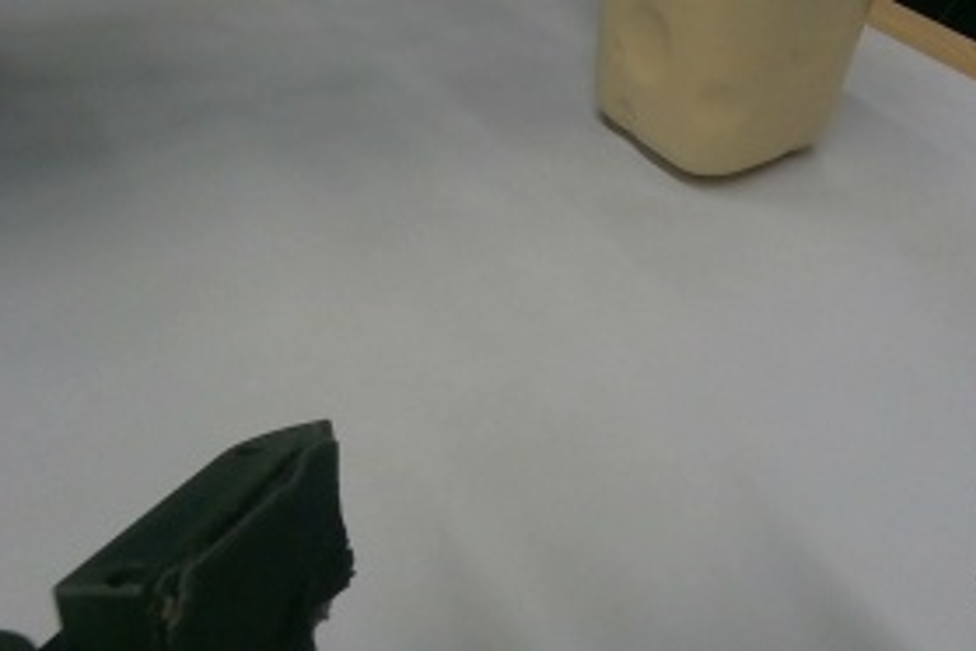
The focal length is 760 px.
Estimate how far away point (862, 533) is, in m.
0.203
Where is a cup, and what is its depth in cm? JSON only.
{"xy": [729, 71], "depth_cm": 26.8}
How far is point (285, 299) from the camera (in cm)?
24.3
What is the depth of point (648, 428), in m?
0.221
